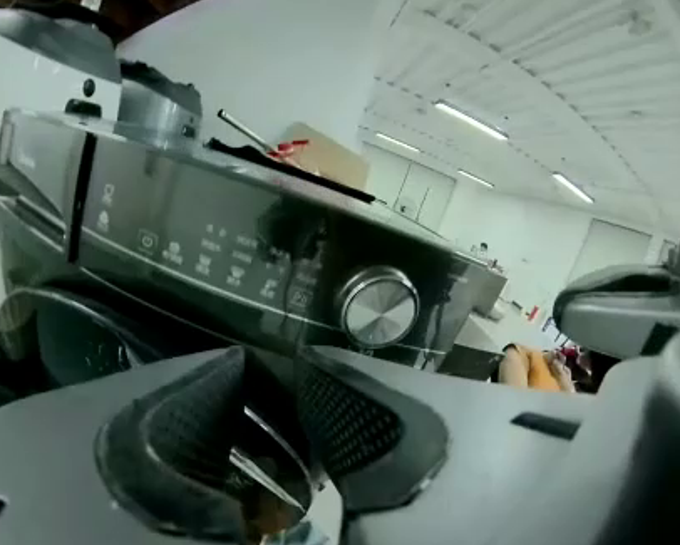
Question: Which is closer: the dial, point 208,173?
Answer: point 208,173

